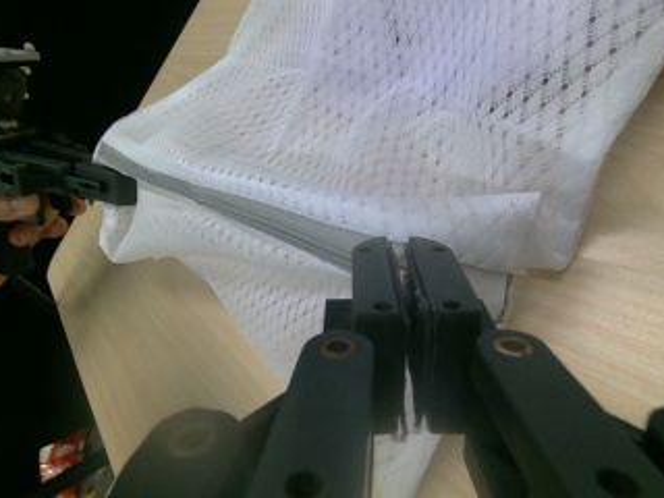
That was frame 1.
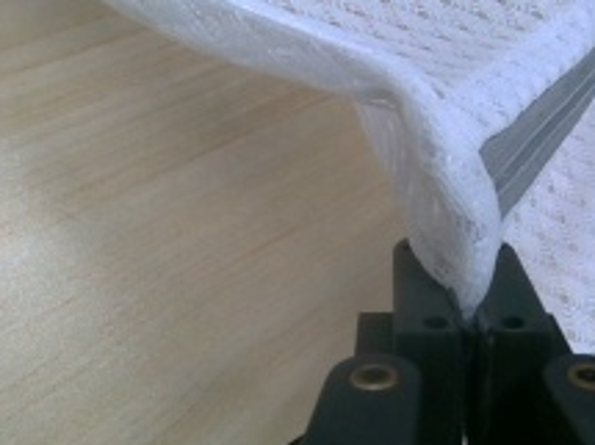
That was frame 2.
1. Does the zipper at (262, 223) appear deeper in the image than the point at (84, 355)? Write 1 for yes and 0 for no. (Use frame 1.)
0
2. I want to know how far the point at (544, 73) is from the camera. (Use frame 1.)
14.8 centimeters.
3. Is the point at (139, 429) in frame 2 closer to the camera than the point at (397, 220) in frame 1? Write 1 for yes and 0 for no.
1
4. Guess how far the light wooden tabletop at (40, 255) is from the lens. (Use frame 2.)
11.8 centimeters.
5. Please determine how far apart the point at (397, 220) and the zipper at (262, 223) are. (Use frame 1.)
6.8 centimeters.
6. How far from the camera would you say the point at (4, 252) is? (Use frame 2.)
11.5 centimeters.
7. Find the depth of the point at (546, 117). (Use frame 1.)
14.9 centimeters.
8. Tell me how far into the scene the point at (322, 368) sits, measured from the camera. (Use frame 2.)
13.6 centimeters.
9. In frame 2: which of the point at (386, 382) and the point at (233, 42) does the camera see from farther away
The point at (233, 42).
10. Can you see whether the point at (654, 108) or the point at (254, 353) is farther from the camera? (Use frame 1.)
The point at (254, 353).
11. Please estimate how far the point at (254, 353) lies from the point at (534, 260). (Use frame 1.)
15.1 centimeters.
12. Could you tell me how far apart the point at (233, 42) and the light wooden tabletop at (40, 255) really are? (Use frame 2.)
5.5 centimeters.
